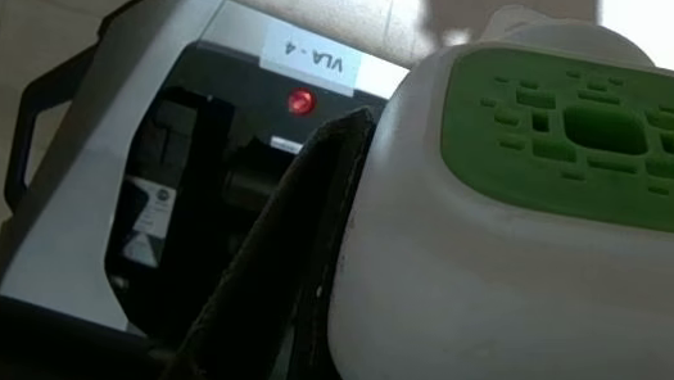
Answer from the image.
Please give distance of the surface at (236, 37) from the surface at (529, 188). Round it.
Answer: About 0.86 m.
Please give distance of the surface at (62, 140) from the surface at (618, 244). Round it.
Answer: About 0.97 m.
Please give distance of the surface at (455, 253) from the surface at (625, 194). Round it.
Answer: About 0.02 m.
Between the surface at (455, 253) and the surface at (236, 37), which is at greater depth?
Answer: The surface at (236, 37).
